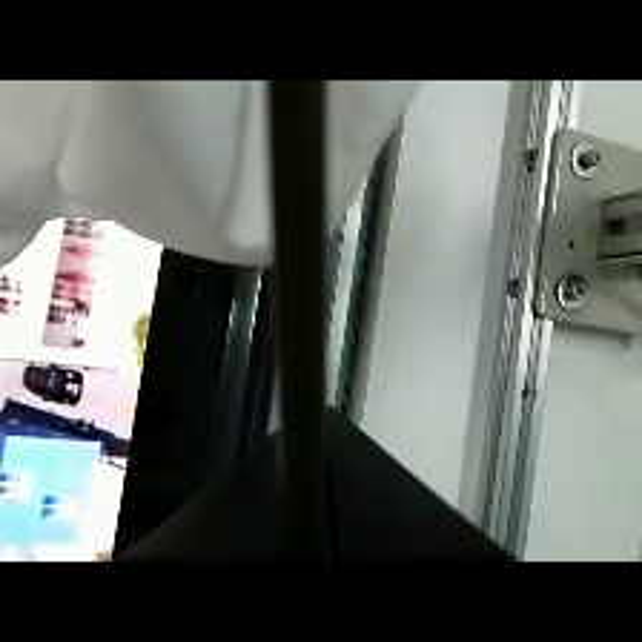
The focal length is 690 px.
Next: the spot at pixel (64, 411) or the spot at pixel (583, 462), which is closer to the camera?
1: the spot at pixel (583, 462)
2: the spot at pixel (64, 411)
2

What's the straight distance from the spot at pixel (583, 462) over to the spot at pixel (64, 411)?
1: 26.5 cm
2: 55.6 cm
1

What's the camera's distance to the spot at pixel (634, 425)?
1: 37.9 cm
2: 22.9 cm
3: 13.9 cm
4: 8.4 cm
1

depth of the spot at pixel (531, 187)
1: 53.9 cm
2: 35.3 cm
2

